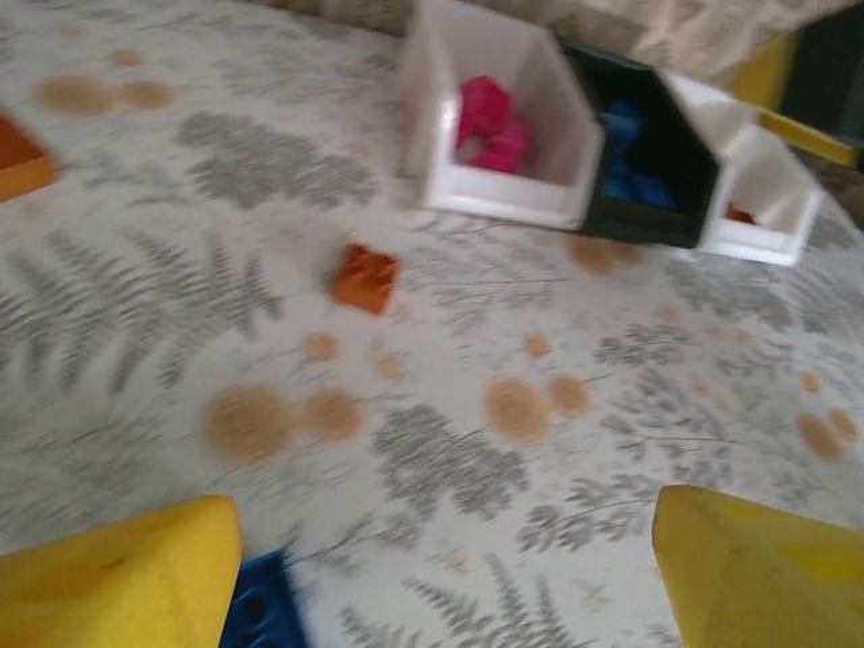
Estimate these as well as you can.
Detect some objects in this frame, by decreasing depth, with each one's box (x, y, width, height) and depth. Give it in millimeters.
1. white plastic bin: [668, 76, 156, 190]; 497 mm
2. blue toy brick: [603, 101, 41, 57]; 472 mm
3. black plastic bin: [562, 42, 158, 206]; 455 mm
4. blue toy brick: [630, 174, 48, 37]; 442 mm
5. white plastic bin: [398, 0, 205, 231]; 425 mm
6. blue toy brick: [601, 177, 33, 23]; 417 mm
7. pink toy brick: [489, 120, 40, 39]; 406 mm
8. pink toy brick: [456, 76, 54, 72]; 401 mm
9. pink toy brick: [473, 148, 45, 26]; 397 mm
10. orange toy brick: [332, 244, 68, 71]; 295 mm
11. orange toy brick: [0, 113, 57, 88]; 261 mm
12. blue toy brick: [220, 551, 89, 97]; 188 mm

